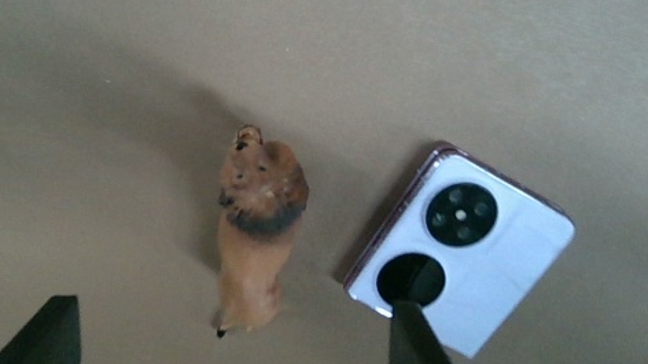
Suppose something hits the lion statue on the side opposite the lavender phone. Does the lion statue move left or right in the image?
Right.
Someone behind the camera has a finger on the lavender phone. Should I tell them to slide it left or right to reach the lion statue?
Left.
